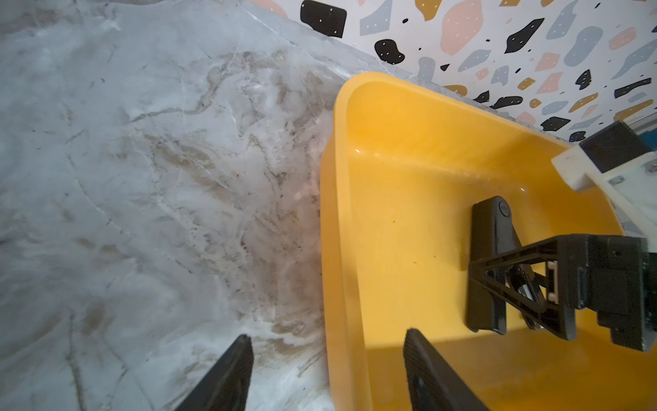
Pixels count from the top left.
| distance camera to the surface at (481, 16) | 283 millimetres. |
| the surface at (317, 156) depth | 215 millimetres. |
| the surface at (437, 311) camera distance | 202 millimetres. |
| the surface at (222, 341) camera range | 144 millimetres. |
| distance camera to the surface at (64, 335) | 120 millimetres. |
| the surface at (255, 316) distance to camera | 155 millimetres. |
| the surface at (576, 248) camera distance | 154 millimetres. |
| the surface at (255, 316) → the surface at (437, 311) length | 154 millimetres. |
